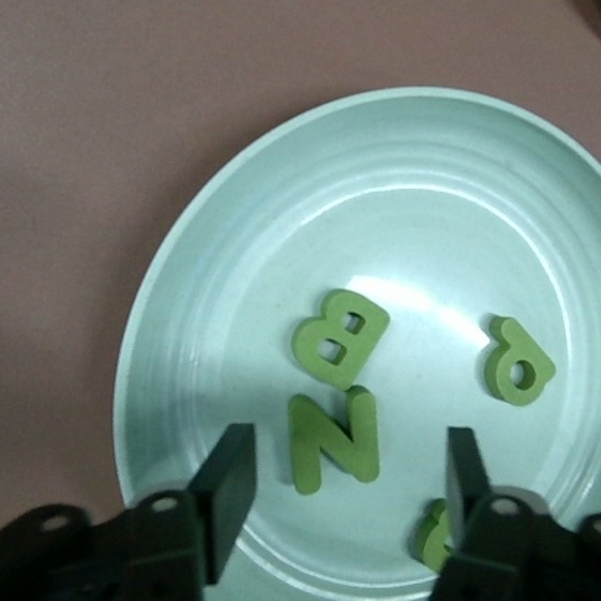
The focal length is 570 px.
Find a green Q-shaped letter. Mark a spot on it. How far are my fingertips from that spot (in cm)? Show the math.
Where the fingertips would meet: pixel (350, 470), depth: about 16.4 cm
Green Q-shaped letter: pixel (516, 361), depth: about 21.4 cm
Forward = object depth - fingertip depth = 21.4 - 16.4 = 5.0 cm
Right of the fingertips: about 6.0 cm
Down from the fingertips: about -2.2 cm
Straight-line distance = sqrt(forward^2 + right^2 + down^2) = sqrt(5.0^2 + 6.0^2 + (-2.2)^2) = 8.1 cm
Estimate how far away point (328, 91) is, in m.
0.198
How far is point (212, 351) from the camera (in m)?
0.177
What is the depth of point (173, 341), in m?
0.167
